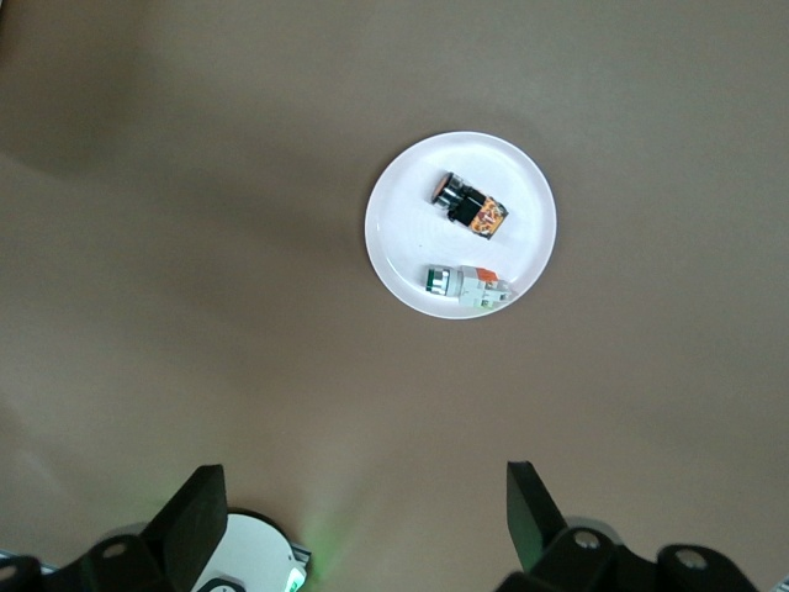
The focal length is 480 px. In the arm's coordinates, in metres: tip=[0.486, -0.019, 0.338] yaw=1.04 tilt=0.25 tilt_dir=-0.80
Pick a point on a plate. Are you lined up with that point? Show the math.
Plate: at (412, 237)
Going straight down, the gripper lands at: (405, 239)
Error right in the picture ≈ 0.007 m
Error up in the picture ≈ 0.003 m
Picture right, in the arm's axes = (cos(yaw), sin(yaw)) = (cos(1.04), sin(1.04)) = (0.506, 0.862)
Picture up, in the arm's axes = (-sin(yaw), cos(yaw)) = (-0.862, 0.506)
Move = error right · picture right + error up · picture up = 0.007 · (0.506, 0.862) + 0.003 · (-0.862, 0.506) = (0.001, 0.008) m
Target = tip + move = (0.486, -0.019) + (0.001, 0.008) = (0.487, -0.011) m
Length of the move = √(0.001² + 0.008²) = 0.008 m
Lined up (within 0.02 m)? 0.008 < 0.02, so yes
